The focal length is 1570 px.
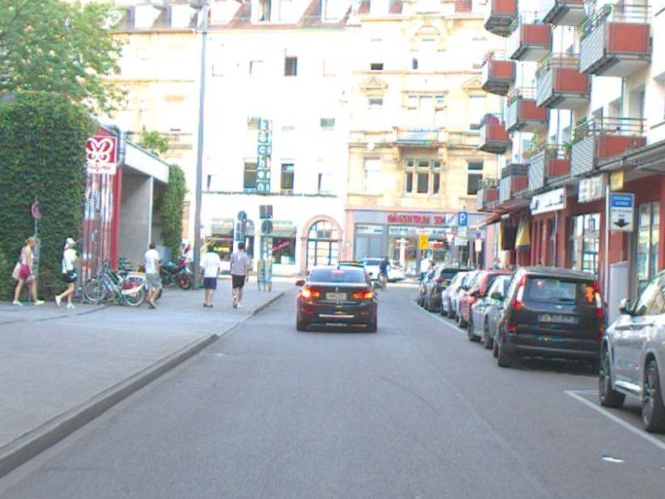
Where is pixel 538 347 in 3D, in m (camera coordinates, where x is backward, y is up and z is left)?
(-24.44, -1.46, -3.23)

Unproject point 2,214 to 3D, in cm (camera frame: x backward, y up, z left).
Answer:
(-4352, 93, 909)

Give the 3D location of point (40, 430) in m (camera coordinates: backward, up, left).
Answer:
(-13.25, -1.45, 2.45)

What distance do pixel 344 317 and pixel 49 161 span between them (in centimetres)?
1309

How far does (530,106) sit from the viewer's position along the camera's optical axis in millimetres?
60808

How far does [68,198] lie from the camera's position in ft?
143

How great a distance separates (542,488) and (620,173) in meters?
29.4

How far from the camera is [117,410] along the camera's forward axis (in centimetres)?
1641

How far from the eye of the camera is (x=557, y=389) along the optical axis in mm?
20828

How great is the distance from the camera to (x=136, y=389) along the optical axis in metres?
18.4

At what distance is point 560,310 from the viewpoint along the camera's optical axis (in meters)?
24.5

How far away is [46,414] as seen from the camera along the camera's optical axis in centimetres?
1443

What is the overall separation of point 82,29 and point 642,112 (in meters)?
27.3

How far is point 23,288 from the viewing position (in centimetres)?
4358

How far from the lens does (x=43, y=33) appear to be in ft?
186
